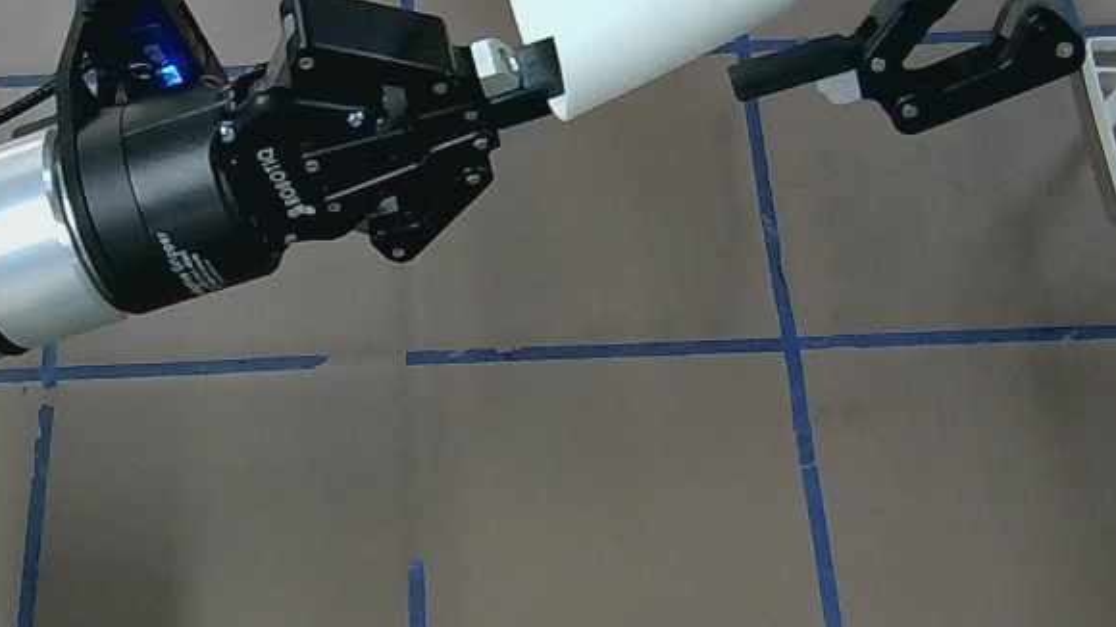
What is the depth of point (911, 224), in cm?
90.4
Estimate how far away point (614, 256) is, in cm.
90.6
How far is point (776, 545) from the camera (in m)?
0.822
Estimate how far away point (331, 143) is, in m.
0.459
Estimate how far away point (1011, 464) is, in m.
0.832
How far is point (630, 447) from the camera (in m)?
0.849
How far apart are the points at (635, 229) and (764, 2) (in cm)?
49.6
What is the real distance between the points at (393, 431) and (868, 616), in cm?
30.8
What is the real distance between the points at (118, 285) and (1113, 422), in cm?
66.0
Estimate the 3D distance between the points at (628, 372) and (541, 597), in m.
0.161
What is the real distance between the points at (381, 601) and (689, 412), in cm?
23.2
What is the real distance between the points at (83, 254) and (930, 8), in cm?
28.6
